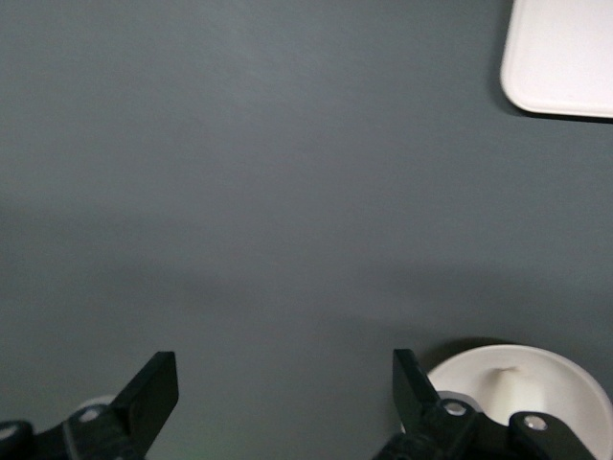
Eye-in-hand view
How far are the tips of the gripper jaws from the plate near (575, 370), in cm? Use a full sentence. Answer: The plate near (575, 370) lies roughly 33.9 cm from the fingertips.
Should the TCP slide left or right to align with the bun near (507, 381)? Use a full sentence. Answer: To bring the tool in line with the bun near (507, 381), nudge it right.
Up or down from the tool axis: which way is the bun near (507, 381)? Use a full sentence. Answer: To aim directly at the bun near (507, 381), the end effector must shift, in its own frame, down.
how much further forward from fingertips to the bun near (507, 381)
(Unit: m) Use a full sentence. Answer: The approach depth from the fingertips to the bun near (507, 381) is about 0.211 m.
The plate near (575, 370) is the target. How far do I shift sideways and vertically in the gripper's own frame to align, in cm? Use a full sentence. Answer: To line the gripper up with the plate near (575, 370) in its own frame, it should move 26.9 cm to the right and 8.7 cm down.
